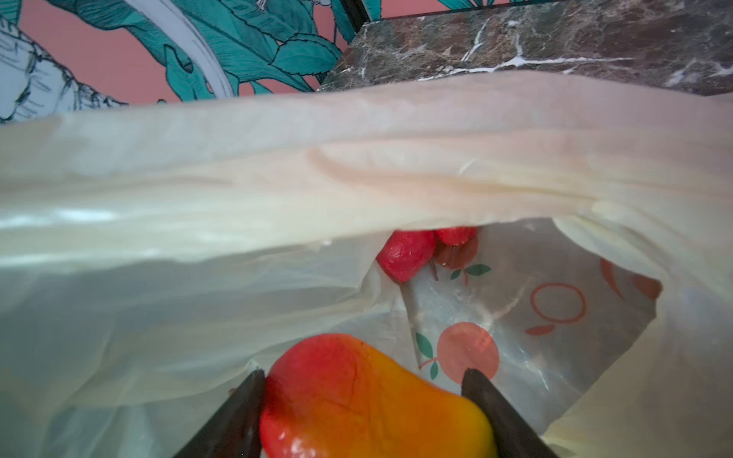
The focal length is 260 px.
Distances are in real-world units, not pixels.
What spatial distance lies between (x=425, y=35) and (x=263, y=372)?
494mm

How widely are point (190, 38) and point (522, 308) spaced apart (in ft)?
1.899

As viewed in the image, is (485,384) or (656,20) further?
(656,20)

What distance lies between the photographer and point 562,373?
0.175 meters

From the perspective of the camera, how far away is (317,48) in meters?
0.552

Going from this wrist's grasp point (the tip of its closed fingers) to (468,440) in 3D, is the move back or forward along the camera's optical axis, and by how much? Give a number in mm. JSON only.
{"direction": "back", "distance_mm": 29}

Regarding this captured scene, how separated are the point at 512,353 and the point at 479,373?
0.135 metres

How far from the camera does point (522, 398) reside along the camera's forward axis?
0.589ft

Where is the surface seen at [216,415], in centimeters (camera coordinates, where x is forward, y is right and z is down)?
(7.0, -4.0, 4.6)

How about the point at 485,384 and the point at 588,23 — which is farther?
the point at 588,23

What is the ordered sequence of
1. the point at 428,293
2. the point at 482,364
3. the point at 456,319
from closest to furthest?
1. the point at 482,364
2. the point at 456,319
3. the point at 428,293

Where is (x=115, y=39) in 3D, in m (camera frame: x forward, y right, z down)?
(0.368, -0.355, -0.262)

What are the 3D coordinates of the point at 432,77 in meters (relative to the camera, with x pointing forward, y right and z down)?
(0.365, 0.099, -0.209)

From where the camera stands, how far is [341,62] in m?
0.520

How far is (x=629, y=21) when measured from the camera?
25.3cm

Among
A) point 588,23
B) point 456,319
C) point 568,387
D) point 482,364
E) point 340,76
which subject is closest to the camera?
point 568,387

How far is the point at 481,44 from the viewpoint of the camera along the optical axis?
1.121ft

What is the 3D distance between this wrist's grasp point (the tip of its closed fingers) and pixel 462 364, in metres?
0.143

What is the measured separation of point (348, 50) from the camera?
527mm

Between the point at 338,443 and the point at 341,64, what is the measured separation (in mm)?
585

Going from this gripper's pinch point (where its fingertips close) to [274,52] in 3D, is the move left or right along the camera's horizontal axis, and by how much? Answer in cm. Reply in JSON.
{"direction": "left", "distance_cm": 17.4}

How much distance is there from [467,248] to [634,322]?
11.6cm

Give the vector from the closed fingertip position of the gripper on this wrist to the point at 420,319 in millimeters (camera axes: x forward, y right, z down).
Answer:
(142, 53, 22)

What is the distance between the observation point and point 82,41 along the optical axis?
350 mm

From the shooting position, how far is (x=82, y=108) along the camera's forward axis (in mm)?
374

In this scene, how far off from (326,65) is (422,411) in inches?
25.89

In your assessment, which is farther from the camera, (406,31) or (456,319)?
(406,31)
